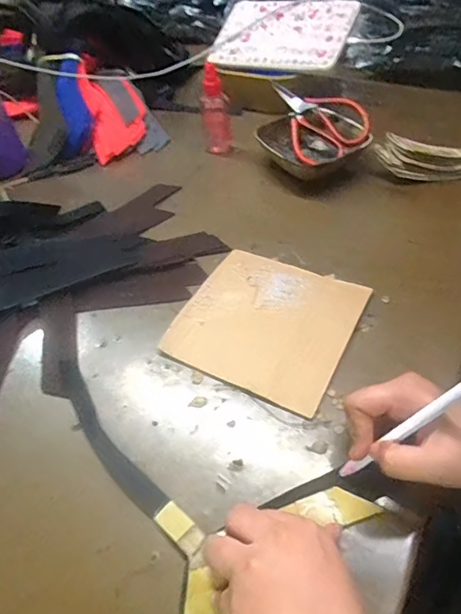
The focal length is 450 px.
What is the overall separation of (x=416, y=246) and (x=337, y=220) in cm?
9.6

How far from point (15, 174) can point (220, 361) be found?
0.463 meters

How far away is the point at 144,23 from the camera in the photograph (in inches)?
29.95

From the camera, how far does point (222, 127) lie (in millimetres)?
650

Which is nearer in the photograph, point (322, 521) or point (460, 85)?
point (322, 521)

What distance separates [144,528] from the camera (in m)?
0.322

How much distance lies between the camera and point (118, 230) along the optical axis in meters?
0.535

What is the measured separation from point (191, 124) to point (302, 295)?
420 mm

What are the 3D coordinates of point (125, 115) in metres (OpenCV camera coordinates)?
(-0.163, -0.296, 0.693)

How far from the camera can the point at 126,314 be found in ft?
1.507

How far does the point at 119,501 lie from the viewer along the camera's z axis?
336 millimetres

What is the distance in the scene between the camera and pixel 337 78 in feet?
2.720

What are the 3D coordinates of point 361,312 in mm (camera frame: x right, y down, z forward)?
(128, 6, 436)

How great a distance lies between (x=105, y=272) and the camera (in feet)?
1.624

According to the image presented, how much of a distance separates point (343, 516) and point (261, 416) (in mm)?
97

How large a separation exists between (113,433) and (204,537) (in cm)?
11.2

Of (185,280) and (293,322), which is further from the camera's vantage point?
(185,280)

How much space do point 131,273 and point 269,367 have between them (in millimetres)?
192

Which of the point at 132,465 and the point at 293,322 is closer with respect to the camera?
the point at 132,465

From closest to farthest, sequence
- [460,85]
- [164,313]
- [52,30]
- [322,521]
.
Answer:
[322,521] → [164,313] → [52,30] → [460,85]

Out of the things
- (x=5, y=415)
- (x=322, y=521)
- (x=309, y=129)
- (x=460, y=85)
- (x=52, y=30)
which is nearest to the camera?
(x=322, y=521)

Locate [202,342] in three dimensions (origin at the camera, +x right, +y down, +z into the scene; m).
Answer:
(-0.026, 0.034, 0.424)

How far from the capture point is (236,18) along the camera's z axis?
77.3 cm
